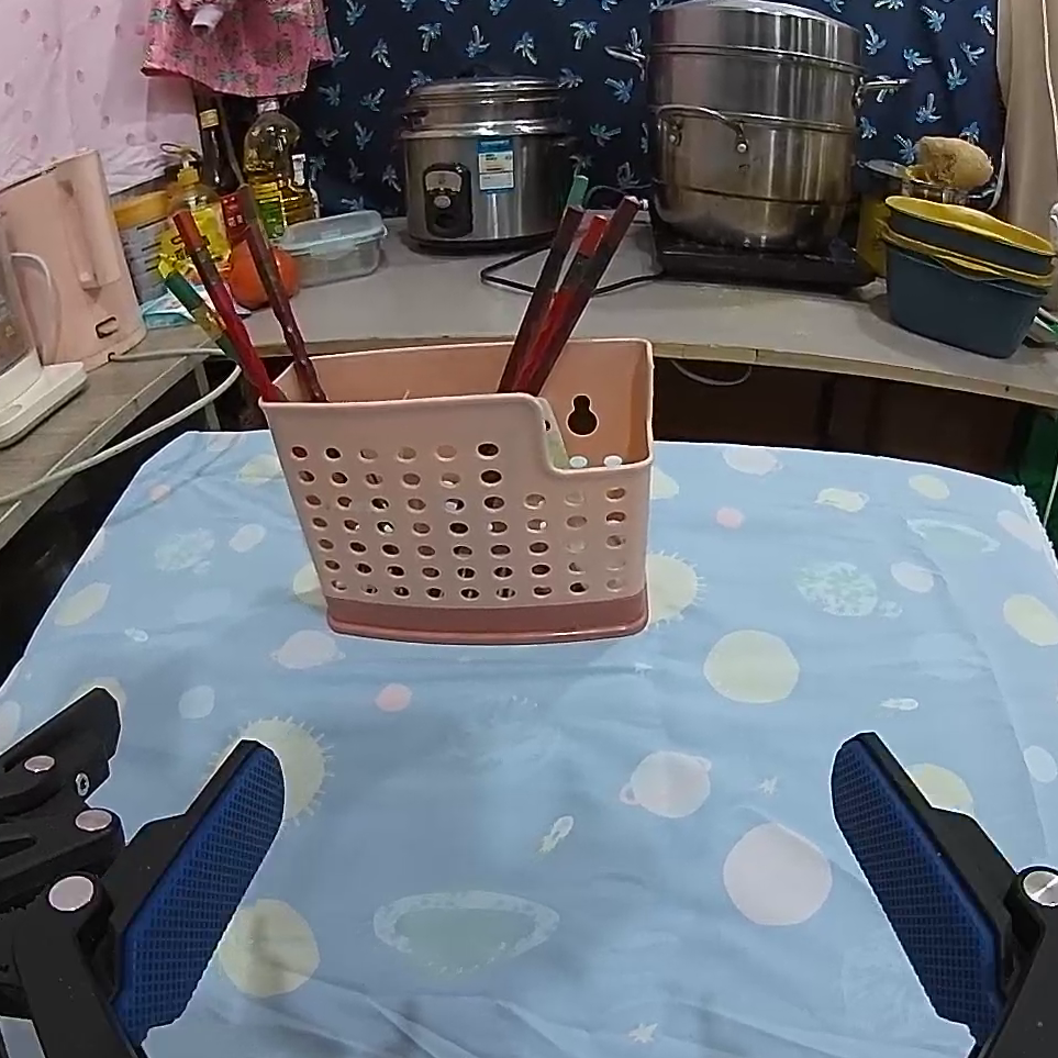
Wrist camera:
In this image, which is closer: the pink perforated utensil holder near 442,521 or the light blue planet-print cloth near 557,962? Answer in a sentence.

Of the pink perforated utensil holder near 442,521 and the light blue planet-print cloth near 557,962, the lower depth value goes to the light blue planet-print cloth.

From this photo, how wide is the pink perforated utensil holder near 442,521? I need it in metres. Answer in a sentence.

In reality, the pink perforated utensil holder near 442,521 is 0.180 m wide.

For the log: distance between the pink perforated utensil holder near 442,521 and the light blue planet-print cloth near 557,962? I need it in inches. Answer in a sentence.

Between the pink perforated utensil holder near 442,521 and the light blue planet-print cloth near 557,962, the distance is 8.2 in.

